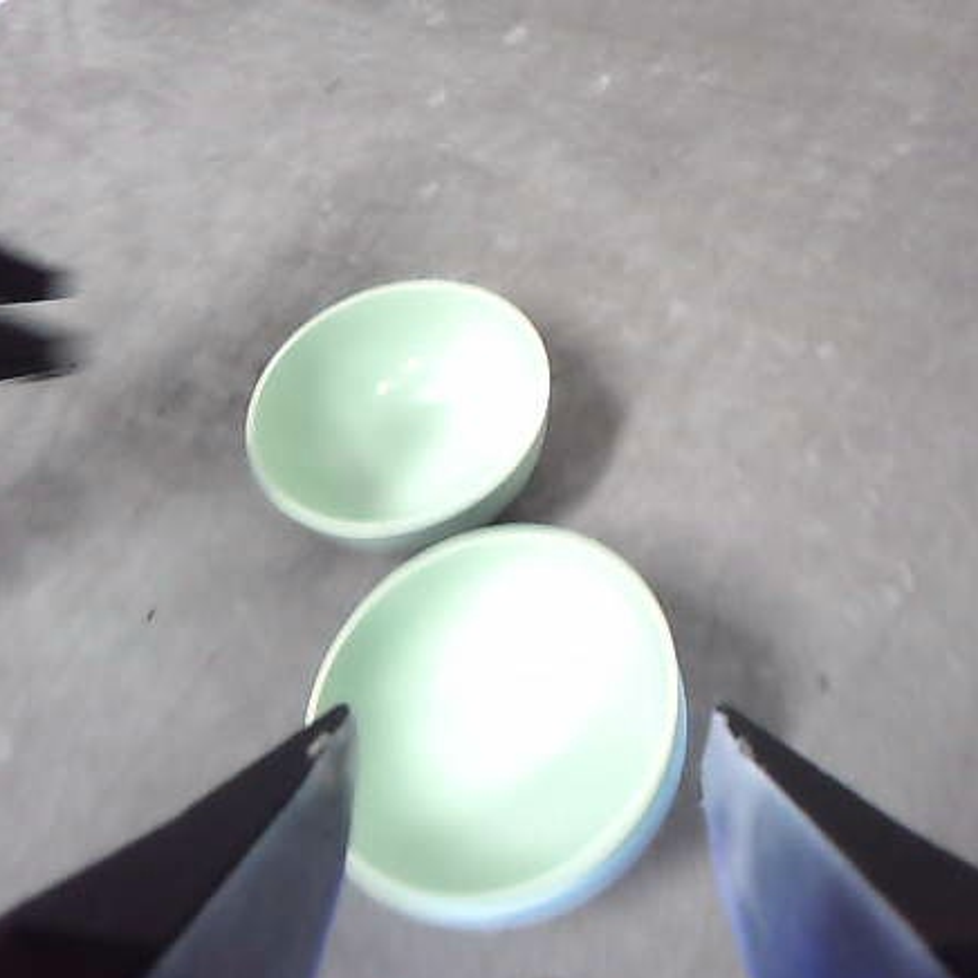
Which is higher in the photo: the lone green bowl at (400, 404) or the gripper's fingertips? The lone green bowl at (400, 404) is higher in the photo.
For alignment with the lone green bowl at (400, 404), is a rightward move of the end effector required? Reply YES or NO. NO
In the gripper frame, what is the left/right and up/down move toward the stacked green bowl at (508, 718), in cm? It's 1 centimetre left and 14 centimetres down in the gripper's frame.
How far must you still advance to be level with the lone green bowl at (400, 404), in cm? 37 centimetres in the pointing direction.
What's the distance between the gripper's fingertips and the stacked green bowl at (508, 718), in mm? About 261 millimetres.
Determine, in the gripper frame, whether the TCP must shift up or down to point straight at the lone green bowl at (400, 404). In the end effector's frame, the vertical direction toward the lone green bowl at (400, 404) is down.
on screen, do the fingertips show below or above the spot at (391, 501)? The fingertips appear below the spot at (391, 501) in the image.
